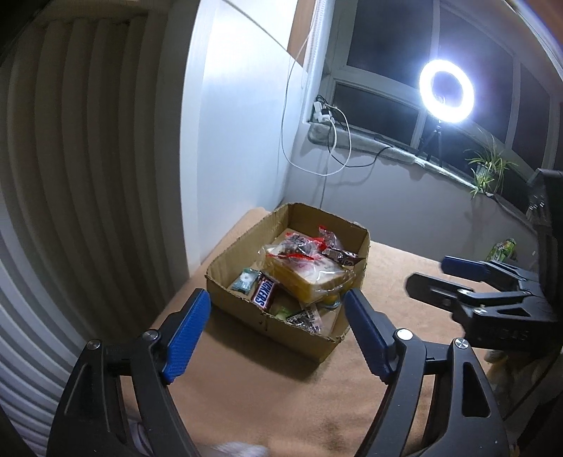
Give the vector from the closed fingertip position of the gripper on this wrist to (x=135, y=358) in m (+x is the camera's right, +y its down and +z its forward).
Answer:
(-0.050, 0.009, -0.076)

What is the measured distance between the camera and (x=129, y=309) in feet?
1.09

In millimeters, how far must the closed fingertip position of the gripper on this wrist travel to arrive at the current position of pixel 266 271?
175

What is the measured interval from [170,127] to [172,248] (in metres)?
0.16

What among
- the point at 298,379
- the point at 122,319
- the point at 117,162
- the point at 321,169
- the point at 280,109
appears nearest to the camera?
the point at 298,379

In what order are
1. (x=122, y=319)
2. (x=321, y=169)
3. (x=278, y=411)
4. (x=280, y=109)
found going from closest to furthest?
1. (x=278, y=411)
2. (x=122, y=319)
3. (x=280, y=109)
4. (x=321, y=169)

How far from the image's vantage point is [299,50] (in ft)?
1.51

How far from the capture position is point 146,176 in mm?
226

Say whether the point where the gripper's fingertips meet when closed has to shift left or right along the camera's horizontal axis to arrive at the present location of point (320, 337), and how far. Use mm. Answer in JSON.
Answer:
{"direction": "right", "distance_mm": 40}

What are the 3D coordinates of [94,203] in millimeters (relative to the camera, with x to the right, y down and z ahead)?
(-255, -43, 218)

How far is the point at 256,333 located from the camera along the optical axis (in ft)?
0.79

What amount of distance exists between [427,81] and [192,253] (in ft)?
3.21

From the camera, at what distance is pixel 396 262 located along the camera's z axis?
412mm

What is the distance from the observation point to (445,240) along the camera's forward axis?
2.505ft

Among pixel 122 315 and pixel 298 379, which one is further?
pixel 122 315

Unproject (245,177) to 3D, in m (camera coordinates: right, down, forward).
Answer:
(-0.066, -0.115, 0.424)

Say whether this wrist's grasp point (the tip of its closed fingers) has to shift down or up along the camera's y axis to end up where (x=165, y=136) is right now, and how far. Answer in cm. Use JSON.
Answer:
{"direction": "up", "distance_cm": 13.8}

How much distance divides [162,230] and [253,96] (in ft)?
0.89

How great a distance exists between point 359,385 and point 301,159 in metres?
0.77

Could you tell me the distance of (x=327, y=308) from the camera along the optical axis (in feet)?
0.93

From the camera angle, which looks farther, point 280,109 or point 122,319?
point 280,109

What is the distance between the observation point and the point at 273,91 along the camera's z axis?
405 millimetres

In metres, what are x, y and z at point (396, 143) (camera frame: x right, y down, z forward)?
(0.846, -0.647, 1.276)

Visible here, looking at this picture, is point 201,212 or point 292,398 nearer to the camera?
point 292,398

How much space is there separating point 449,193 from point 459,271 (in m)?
0.76

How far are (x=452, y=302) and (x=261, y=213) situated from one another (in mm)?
448

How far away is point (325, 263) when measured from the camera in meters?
0.29
